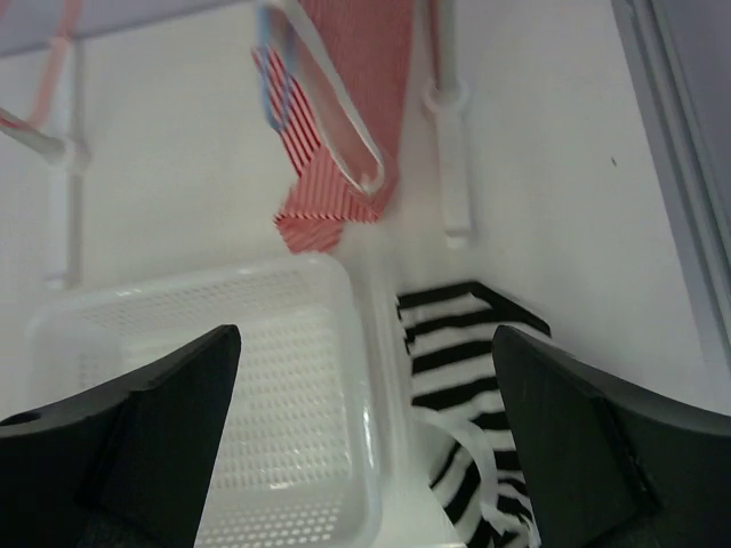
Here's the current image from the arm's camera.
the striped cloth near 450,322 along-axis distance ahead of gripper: 0.174 m.
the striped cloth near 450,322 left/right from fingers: 0.083 m right.
